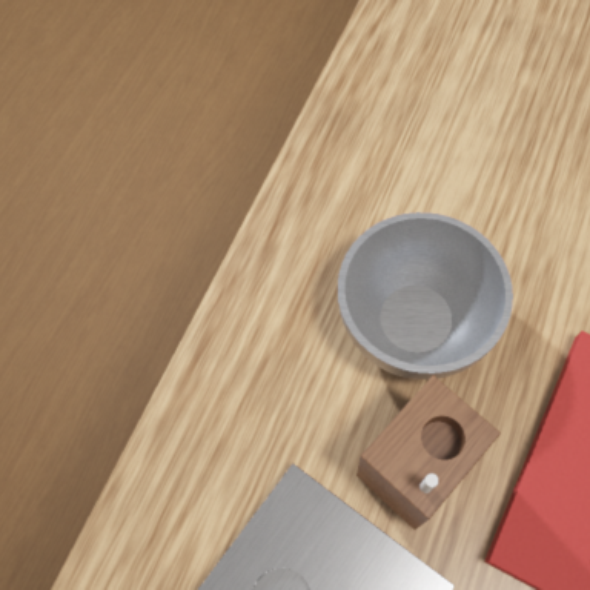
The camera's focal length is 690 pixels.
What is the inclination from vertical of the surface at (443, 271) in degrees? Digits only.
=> 43
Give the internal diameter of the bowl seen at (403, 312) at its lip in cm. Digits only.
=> 10.6
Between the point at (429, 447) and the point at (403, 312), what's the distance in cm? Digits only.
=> 12.3
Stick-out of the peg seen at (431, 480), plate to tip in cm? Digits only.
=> 2.5
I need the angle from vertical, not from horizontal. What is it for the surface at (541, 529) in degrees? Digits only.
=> 90
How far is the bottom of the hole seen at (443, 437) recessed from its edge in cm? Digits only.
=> 1.6
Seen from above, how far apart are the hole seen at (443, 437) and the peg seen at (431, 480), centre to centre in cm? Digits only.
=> 3.0
